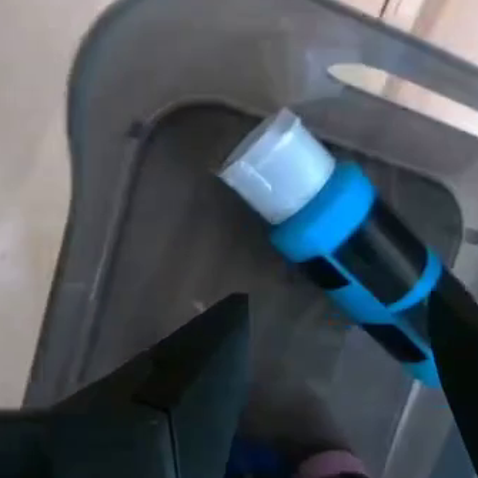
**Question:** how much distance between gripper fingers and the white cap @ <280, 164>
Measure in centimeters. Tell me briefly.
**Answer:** About 4.0 centimeters from the white cap @ <280, 164>.

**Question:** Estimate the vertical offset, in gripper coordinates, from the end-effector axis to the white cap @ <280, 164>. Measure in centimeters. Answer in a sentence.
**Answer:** It's 2.9 centimeters up.

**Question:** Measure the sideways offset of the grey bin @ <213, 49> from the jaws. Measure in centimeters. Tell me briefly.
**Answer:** Around 3.8 centimeters to the left.

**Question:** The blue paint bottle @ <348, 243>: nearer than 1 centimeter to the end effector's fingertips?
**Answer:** no

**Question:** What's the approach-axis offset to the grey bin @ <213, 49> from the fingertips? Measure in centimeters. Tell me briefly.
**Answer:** Roughly 5.4 centimeters ahead of the tips.

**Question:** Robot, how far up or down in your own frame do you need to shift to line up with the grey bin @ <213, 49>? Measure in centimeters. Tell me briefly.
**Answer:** Approximately 5.8 centimeters up.

